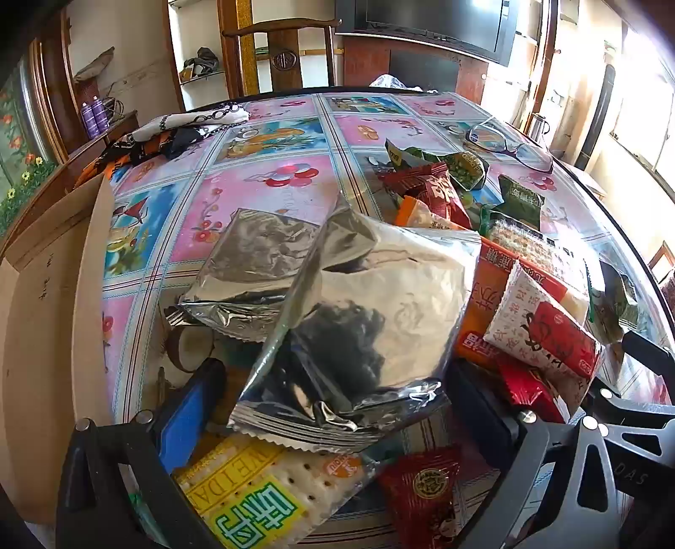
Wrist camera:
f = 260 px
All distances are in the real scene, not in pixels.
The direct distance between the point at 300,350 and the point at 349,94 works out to 54.1 centimetres.
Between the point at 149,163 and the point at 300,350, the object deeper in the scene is the point at 149,163.
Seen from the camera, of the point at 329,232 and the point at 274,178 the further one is the point at 274,178.
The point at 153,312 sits 12.9 centimetres from the camera.
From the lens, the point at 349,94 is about 42.9 centimetres away.
